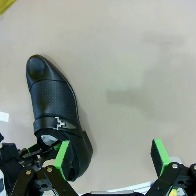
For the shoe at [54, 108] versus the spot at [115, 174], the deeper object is the spot at [115, 174].
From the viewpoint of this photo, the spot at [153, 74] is 272 millimeters away.
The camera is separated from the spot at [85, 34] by 287 millimeters.
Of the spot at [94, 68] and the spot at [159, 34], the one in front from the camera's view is the spot at [159, 34].
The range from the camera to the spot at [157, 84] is 275 millimeters.
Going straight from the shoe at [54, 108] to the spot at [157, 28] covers 250 millimeters.
